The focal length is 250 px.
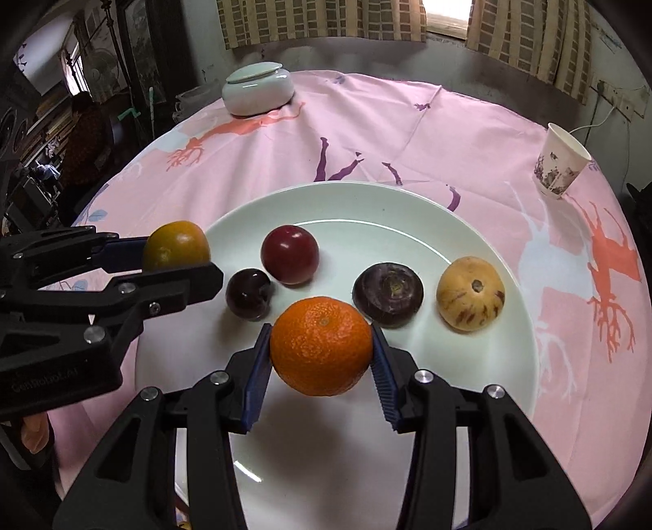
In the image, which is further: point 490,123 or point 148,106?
point 148,106

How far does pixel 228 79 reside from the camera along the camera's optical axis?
1.116 feet

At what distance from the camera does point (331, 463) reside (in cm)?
11.0

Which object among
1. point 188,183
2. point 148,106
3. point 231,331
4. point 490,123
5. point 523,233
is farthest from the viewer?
point 148,106

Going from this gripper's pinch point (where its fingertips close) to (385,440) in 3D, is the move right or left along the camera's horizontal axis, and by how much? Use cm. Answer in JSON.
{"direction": "right", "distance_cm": 3.5}

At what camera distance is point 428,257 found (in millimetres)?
169

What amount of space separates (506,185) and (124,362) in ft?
1.42

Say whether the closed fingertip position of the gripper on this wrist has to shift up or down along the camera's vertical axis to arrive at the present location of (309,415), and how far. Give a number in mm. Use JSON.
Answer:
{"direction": "down", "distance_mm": 50}

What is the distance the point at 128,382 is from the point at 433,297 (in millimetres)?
249

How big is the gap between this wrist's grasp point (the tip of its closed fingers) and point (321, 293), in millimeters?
46

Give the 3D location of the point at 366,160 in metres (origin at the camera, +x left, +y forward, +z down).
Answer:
(-0.048, 0.257, -0.117)

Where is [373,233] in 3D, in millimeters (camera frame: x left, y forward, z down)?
(-38, 185, -25)

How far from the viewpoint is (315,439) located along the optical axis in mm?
119

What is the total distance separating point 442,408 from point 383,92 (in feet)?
1.60

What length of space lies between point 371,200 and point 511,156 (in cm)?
26.3

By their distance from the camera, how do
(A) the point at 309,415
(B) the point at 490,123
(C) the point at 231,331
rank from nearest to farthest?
1. (A) the point at 309,415
2. (C) the point at 231,331
3. (B) the point at 490,123

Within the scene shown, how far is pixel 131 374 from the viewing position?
0.15 meters

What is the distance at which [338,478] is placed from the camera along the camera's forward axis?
104mm

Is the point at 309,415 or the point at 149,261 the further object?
the point at 309,415

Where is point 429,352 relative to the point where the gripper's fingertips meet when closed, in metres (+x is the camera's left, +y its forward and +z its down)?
(-0.065, 0.011, 0.017)

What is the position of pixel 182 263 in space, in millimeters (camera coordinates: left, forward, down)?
(64, 101, -1)

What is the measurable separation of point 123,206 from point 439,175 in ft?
1.38

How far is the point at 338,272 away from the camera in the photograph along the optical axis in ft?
0.58

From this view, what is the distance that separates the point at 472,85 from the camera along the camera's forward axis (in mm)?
622

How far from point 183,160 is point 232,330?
0.997ft

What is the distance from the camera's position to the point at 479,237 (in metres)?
0.15

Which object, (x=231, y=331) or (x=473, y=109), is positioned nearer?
(x=231, y=331)
